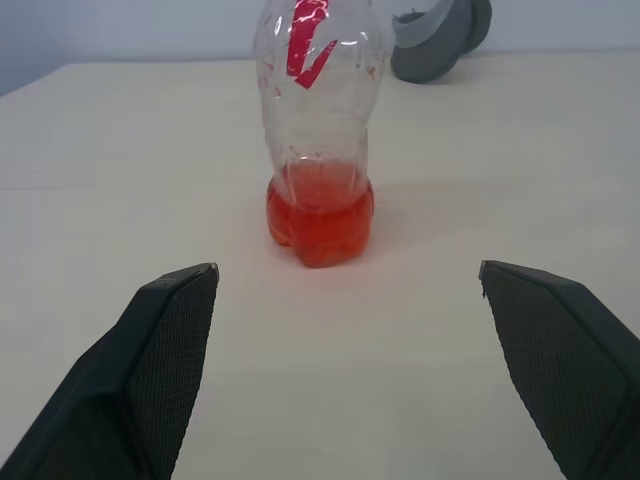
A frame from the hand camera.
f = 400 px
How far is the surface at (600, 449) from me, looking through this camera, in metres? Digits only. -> 0.062
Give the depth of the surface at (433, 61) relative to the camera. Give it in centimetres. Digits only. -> 45.6
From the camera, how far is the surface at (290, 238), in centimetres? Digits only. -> 21.7
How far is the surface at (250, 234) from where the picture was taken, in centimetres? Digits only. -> 23.6
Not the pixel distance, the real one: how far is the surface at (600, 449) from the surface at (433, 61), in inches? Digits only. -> 18.5
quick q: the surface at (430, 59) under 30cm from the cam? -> nope
